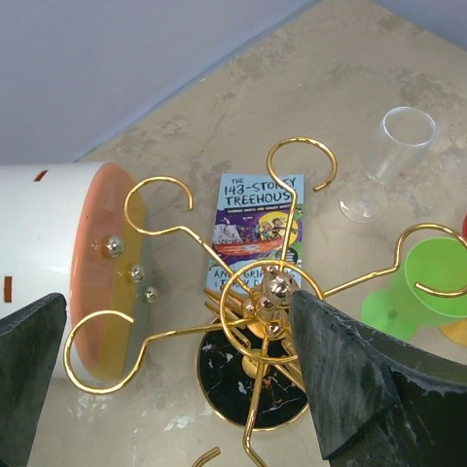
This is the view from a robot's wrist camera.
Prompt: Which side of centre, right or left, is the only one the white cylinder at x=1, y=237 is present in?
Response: left

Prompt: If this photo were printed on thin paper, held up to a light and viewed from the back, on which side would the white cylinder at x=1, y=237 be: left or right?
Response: right

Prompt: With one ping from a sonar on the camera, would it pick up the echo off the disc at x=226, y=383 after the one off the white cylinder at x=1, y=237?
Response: yes

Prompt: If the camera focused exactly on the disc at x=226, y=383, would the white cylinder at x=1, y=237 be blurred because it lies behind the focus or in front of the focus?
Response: in front of the focus

